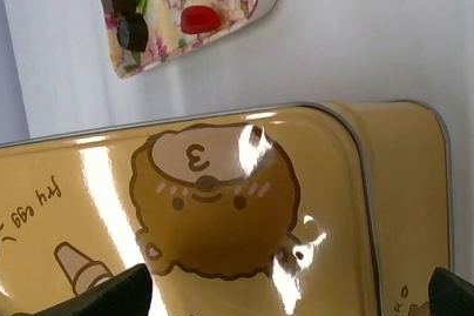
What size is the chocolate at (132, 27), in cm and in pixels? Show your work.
Physical size ≈ 2.7 cm
Edge pixels: (132, 13), (132, 51)
Size in the image = 51 - 13 = 38 px
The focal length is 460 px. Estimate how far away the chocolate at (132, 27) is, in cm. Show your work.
Distance = focal length · physical size / size in the image = 460 · 2.7 / 38 = 32.7 cm
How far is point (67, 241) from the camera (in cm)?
16.2
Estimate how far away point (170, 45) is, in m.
0.323
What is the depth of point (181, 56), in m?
0.319
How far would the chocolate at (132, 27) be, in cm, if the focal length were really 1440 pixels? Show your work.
Distance = focal length · physical size / size in the image = 1440 · 2.7 / 38 = 102.3 cm
